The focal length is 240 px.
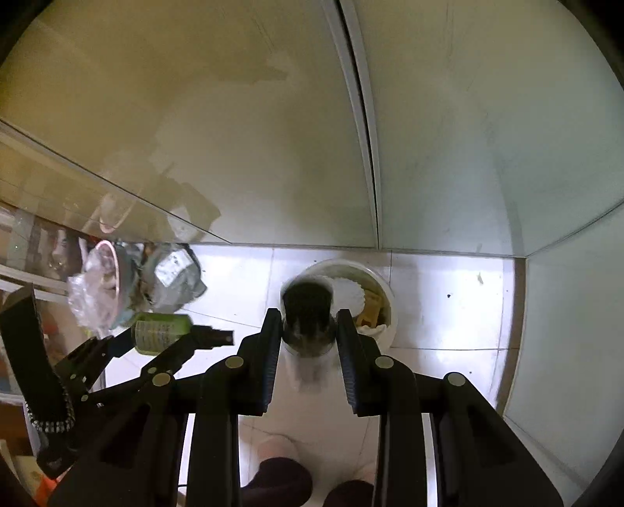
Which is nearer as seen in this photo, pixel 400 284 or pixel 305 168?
pixel 305 168

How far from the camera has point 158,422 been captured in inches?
1.77

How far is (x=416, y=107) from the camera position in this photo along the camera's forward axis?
0.110m

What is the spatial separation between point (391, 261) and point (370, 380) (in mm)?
473

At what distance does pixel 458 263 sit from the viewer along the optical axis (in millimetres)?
460

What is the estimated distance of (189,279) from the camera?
0.641m

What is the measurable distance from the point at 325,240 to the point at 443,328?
0.326 meters

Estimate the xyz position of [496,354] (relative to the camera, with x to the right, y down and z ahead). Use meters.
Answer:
(0.443, 0.224, 0.388)

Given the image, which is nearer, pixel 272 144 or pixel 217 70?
pixel 217 70

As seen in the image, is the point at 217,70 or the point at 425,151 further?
the point at 425,151

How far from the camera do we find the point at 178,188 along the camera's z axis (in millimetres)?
267

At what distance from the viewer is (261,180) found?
9.41 inches

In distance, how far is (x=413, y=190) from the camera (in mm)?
215

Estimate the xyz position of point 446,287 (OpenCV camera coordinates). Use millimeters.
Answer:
(314, 67, 461)

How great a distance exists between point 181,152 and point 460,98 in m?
0.223

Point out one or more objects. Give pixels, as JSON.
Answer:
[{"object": "dark-capped container", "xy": [308, 312]}]

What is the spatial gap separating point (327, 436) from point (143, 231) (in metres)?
0.716

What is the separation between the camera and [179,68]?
0.090 meters
